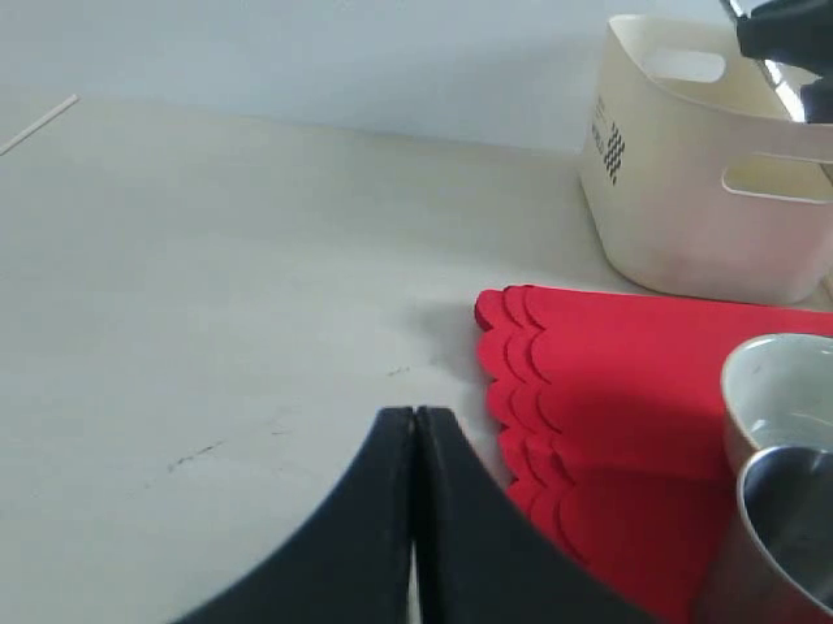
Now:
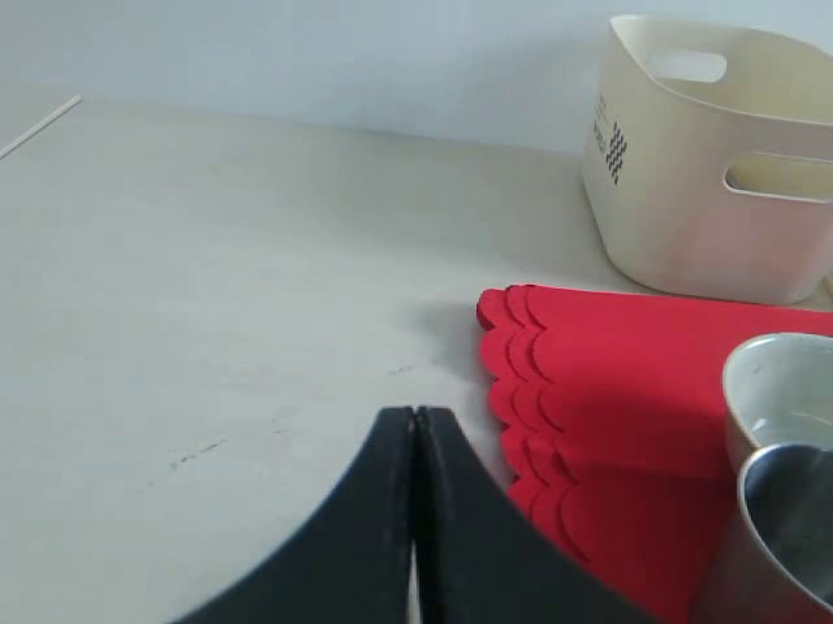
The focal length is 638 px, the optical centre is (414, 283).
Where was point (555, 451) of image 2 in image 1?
[553, 453]
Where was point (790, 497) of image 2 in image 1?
[790, 498]
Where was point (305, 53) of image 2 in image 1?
[303, 54]
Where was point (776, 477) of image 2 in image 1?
[775, 479]
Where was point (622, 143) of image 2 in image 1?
[620, 143]
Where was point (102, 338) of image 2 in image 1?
[98, 339]
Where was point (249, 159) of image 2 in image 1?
[246, 159]
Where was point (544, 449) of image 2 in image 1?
[543, 450]
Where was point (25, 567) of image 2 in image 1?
[20, 570]
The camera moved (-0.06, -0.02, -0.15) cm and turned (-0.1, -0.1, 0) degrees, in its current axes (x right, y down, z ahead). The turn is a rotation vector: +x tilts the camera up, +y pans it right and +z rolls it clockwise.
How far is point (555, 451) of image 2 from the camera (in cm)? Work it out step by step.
Same point in image 1: (553, 453)
Lens distortion: small
With the camera's turn undone = (553, 453) rotated by (0.1, 0.1, 0) degrees = (554, 452)
Parallax in x = 554 - 555 = -1 px, too small to triangulate
Depth ≈ 33.0 cm
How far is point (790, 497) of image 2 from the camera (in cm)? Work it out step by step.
Same point in image 1: (790, 498)
Lens distortion: small
With the camera's turn undone = (790, 498) rotated by (0.1, 0.1, 0) degrees = (791, 497)
Parallax in x = 791 - 790 = 1 px, too small to triangulate
Depth ≈ 26.2 cm
